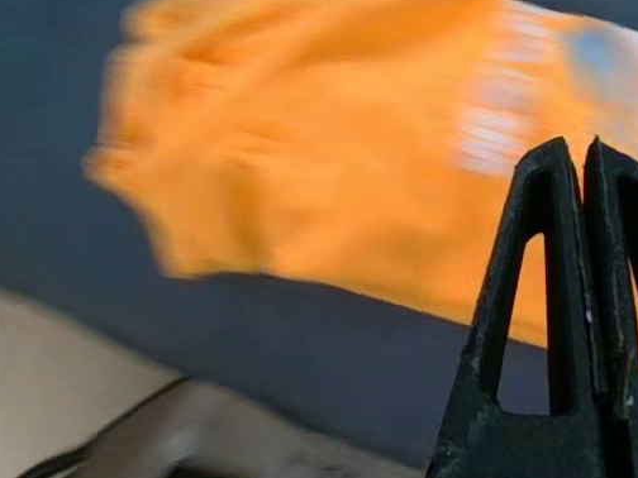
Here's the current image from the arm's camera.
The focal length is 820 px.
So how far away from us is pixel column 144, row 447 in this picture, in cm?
80.0 centimeters.
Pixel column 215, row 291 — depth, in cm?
41.7 centimeters.
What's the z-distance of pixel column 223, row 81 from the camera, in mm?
402 millimeters.
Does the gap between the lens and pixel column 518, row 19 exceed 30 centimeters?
Yes.
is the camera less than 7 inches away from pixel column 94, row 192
No.
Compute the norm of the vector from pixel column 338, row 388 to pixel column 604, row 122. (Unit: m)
0.173 meters.
